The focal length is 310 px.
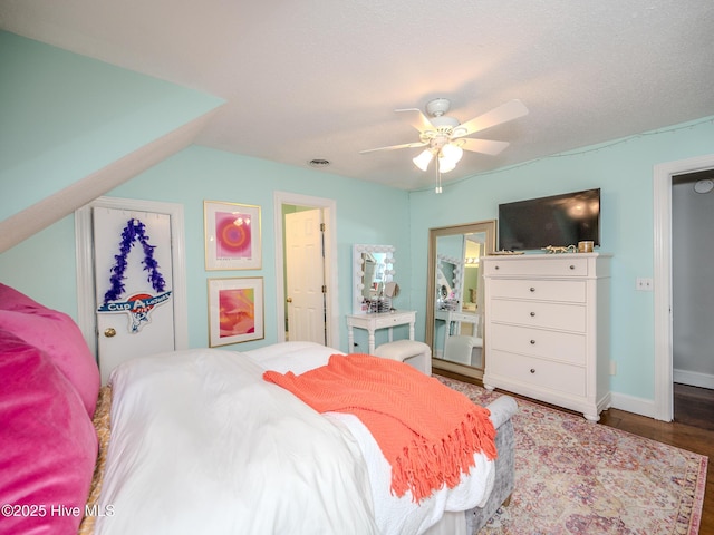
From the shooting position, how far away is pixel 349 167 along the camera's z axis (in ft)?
11.3

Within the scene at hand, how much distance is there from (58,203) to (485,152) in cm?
257

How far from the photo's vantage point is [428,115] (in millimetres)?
2162

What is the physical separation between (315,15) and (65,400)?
1631mm

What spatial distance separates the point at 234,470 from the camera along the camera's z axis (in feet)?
2.91

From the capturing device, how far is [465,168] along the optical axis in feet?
11.7

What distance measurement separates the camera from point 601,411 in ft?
9.09

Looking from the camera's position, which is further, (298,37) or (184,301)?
(184,301)

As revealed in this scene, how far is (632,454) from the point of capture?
2145mm

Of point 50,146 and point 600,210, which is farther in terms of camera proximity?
point 600,210

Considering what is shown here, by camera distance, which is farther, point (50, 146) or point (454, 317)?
point (454, 317)

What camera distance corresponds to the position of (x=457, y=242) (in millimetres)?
4000

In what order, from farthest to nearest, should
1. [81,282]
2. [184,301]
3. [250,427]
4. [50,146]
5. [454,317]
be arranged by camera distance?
[454,317]
[184,301]
[81,282]
[50,146]
[250,427]

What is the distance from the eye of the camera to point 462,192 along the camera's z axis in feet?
12.9

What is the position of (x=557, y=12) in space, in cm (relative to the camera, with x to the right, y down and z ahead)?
(86, -110, 136)

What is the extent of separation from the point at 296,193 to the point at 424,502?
2.94 m

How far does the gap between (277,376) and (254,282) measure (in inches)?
65.3

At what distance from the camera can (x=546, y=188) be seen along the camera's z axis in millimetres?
3236

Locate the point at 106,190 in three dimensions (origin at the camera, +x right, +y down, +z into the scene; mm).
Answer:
(-1756, -544, 2203)

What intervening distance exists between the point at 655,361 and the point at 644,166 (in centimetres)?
165

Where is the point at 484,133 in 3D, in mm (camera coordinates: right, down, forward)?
(1042, -1097, 2564)

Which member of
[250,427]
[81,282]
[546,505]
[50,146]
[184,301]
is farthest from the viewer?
[184,301]

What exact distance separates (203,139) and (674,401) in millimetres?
4914
